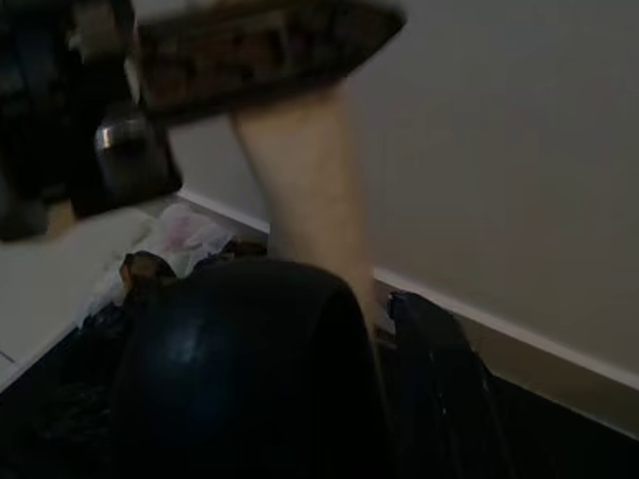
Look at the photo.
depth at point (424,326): 9 cm
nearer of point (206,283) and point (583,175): point (206,283)
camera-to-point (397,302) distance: 10 cm
